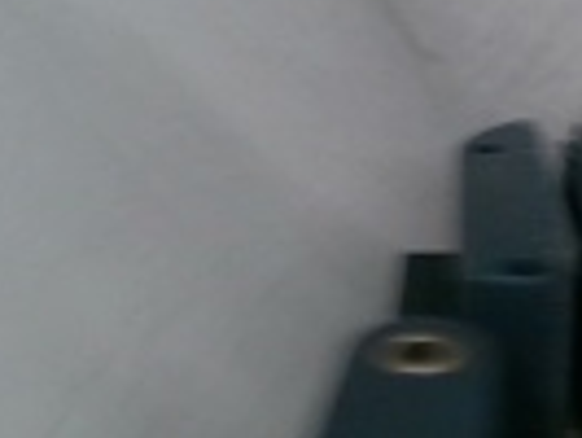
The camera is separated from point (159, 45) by 10.9 centimeters.
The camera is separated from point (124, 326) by 9.8 centimeters.
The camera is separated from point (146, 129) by 10.4 centimeters.
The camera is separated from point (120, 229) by 10.1 centimeters.
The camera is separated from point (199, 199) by 10.1 centimeters.
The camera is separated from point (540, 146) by 9.3 centimeters.
